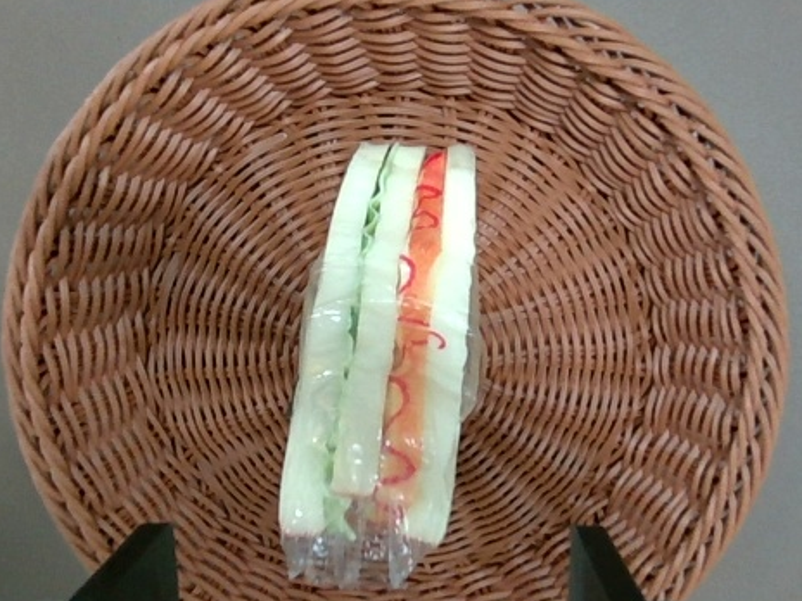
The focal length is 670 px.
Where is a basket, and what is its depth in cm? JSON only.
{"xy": [649, 332], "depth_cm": 28.9}
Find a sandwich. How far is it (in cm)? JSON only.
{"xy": [381, 366], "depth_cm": 19.4}
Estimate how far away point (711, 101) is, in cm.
28.3
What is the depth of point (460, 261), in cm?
21.9
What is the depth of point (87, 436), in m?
0.271
